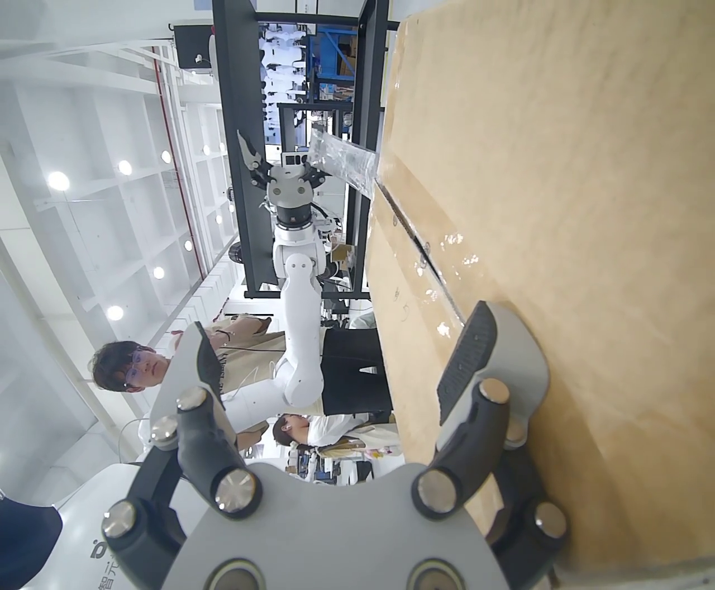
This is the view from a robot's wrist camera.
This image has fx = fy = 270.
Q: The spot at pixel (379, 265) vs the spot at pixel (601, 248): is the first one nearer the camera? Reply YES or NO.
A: NO
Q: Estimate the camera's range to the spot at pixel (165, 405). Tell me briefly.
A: Its depth is about 7.9cm.
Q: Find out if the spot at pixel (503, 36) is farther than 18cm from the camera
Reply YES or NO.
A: NO
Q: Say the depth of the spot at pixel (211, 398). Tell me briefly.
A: It's 7.9cm away.
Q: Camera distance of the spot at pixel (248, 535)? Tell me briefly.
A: It's 5.0cm away.
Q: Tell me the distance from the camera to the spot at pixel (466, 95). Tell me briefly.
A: The spot at pixel (466, 95) sits about 11.4cm away.
